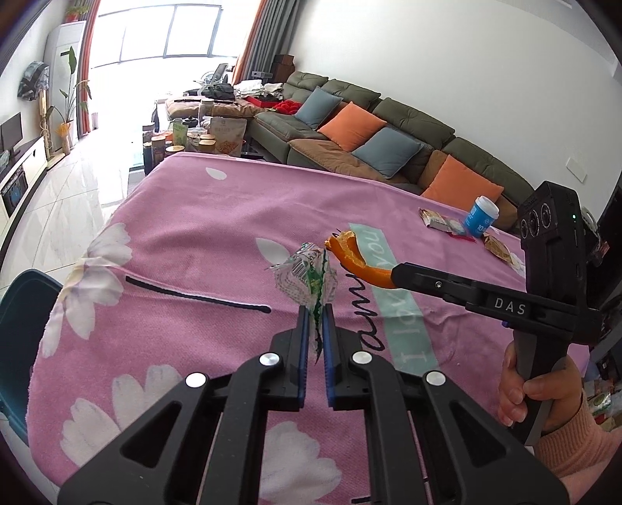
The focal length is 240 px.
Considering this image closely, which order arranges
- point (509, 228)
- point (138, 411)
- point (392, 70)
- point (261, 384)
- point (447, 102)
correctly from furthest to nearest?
point (392, 70)
point (447, 102)
point (509, 228)
point (138, 411)
point (261, 384)

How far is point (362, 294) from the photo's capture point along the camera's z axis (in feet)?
0.670

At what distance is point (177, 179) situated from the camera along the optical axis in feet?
0.825

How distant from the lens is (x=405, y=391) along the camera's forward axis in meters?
0.064

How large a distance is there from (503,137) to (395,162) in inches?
32.05

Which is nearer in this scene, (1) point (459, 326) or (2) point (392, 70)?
(1) point (459, 326)

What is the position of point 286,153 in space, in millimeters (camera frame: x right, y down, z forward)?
(-200, -706, 1621)

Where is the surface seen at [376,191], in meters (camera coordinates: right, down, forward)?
(0.102, -0.096, 0.370)

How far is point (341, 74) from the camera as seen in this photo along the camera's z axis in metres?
2.018

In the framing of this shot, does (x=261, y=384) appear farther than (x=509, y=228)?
No

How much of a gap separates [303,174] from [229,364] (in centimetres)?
28.6

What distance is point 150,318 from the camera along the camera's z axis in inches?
5.24

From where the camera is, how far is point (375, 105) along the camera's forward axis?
67.43 inches

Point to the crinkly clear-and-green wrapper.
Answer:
(308, 274)

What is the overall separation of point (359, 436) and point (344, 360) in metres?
0.086

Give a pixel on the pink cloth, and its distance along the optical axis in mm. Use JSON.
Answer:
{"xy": [175, 217], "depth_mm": 203}

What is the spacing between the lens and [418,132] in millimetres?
1402

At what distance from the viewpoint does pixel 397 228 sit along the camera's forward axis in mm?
309

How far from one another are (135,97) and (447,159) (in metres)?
4.552
